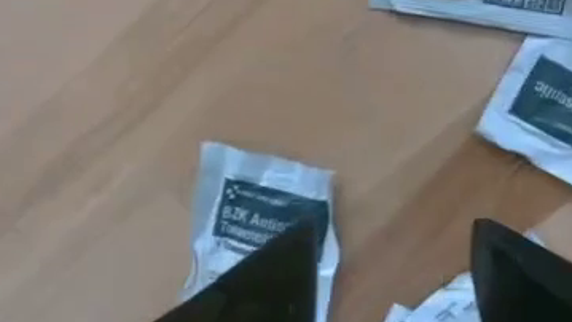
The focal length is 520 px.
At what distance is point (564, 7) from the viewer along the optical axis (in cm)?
14.7

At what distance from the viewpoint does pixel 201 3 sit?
16.1 centimetres

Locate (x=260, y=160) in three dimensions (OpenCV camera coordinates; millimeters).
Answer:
(-7, 0, 165)

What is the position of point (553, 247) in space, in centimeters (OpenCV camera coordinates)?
(8.7, 2.8, 15.9)

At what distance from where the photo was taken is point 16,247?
0.591 ft

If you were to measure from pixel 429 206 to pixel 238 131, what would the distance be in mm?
65

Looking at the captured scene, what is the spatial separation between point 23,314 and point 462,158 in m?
0.155

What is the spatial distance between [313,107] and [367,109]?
0.017 m

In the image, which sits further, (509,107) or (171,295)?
(171,295)

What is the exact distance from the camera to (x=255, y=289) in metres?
0.074

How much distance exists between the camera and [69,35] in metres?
0.167

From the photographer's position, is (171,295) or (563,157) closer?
(563,157)

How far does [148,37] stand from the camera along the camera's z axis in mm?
165

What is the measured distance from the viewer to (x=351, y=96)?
159 mm

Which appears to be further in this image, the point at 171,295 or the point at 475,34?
the point at 171,295

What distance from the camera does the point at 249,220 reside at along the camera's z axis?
0.552ft

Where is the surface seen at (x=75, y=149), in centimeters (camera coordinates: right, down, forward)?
(-6.6, -0.4, 17.3)

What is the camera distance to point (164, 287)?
17.6 centimetres

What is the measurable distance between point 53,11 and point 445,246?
143 mm

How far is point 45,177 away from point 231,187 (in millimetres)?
61
